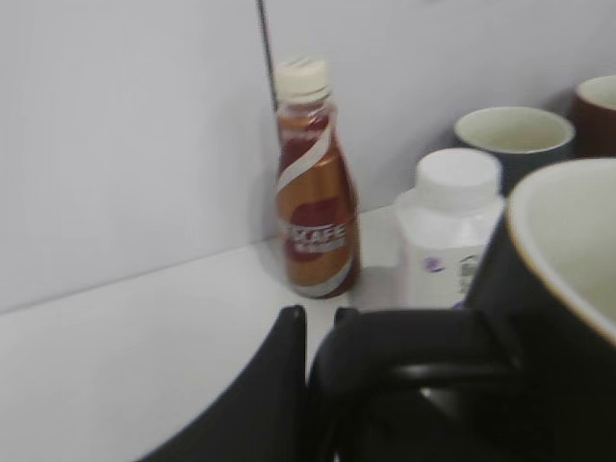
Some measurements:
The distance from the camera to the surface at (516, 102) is 42 cm.
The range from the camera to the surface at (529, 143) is 36 cm.
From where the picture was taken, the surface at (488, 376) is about 7 cm away.
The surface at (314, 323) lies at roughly 32 cm from the camera.
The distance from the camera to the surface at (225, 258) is 39 cm.
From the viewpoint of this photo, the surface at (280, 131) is 29 cm away.
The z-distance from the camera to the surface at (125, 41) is 29 cm.
